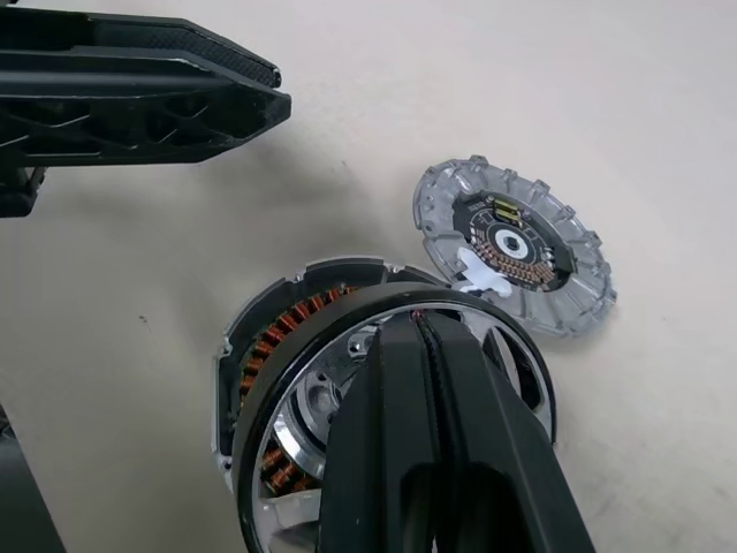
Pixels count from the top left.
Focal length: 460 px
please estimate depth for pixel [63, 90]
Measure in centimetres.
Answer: roughly 9.7 cm
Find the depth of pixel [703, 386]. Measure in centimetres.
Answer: roughly 17.8 cm
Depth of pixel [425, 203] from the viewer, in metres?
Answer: roughly 0.177 m
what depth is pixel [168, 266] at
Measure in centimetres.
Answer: roughly 18.1 cm
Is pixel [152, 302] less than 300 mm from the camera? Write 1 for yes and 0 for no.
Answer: 1
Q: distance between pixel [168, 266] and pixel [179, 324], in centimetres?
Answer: roughly 2.8 cm
